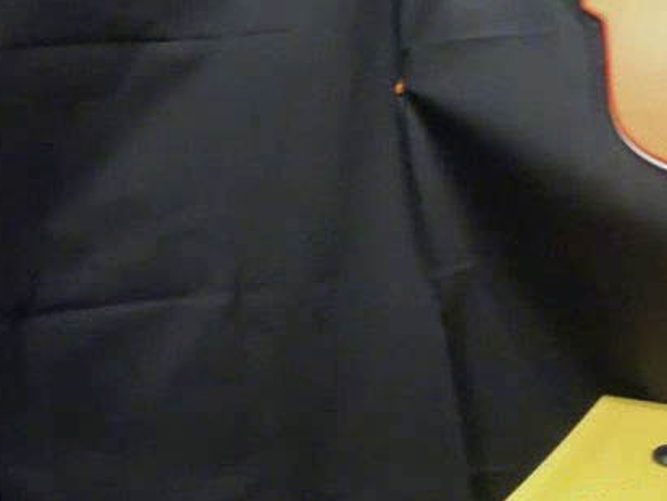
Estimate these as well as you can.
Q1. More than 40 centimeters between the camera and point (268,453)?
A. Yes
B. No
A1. A.

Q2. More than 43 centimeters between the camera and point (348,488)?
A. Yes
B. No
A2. A.

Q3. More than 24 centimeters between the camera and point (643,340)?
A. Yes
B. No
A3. A.

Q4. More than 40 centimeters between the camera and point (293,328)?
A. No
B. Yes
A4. B.

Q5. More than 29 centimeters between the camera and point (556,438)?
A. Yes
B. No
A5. A.

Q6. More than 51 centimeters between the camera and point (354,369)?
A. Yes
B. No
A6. A.

